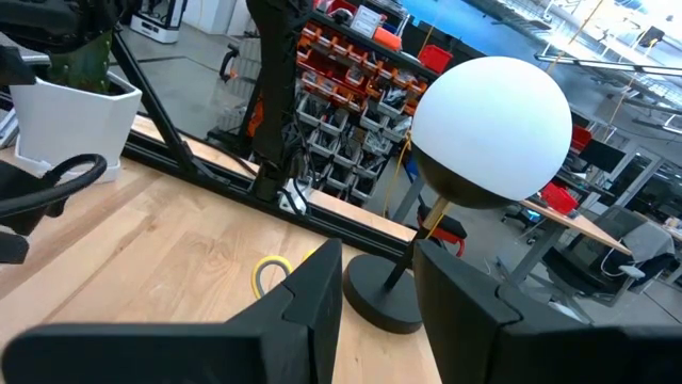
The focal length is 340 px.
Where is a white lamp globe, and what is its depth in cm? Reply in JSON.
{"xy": [491, 124], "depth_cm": 39.7}
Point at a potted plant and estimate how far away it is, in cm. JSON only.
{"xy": [77, 110], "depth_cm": 43.0}
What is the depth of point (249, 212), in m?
0.618
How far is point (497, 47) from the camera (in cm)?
453.3
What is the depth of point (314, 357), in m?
0.061
